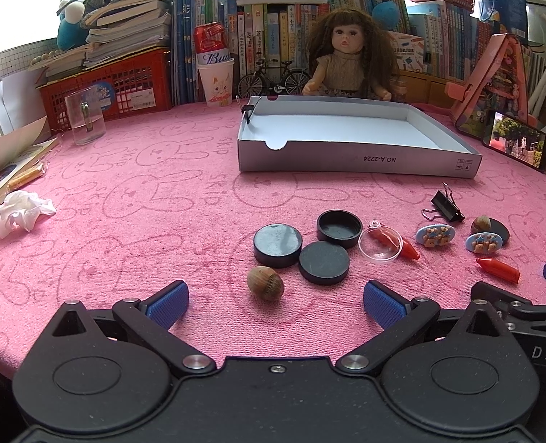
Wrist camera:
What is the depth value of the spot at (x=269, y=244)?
18 centimetres
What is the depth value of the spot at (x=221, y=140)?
36 centimetres
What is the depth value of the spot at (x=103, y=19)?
38 centimetres
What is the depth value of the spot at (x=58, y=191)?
27 centimetres
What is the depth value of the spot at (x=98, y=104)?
41 centimetres
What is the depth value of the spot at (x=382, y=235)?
19 centimetres
